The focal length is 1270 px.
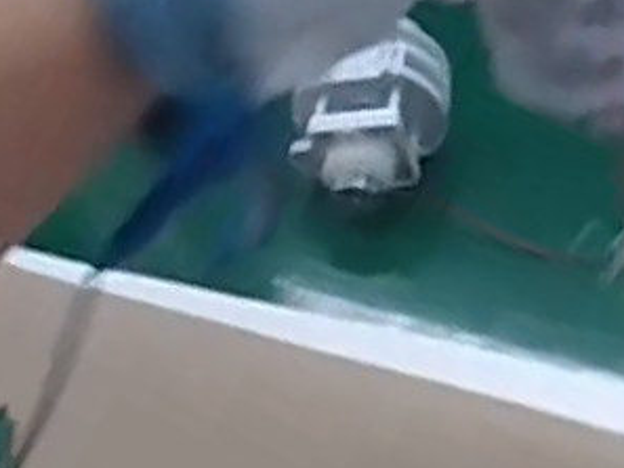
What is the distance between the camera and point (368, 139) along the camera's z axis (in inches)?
22.33

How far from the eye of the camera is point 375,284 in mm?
563

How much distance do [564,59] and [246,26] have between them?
0.088m

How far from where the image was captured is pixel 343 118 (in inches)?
22.39

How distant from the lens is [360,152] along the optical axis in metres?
0.565

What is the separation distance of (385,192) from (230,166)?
1.155ft

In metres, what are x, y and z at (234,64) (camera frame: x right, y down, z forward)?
(-0.012, -0.026, 0.202)

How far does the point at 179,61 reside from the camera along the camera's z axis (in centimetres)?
19.7

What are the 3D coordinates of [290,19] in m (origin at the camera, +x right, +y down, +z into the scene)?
(-0.003, -0.033, 0.202)

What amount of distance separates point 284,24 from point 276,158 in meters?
0.366

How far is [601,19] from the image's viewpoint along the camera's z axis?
0.824 feet

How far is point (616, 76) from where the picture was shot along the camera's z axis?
0.856 ft

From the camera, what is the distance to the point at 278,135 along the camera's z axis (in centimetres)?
57.3

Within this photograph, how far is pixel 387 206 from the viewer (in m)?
0.569

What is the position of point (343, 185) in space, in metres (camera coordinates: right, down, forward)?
(0.014, -0.021, 0.562)
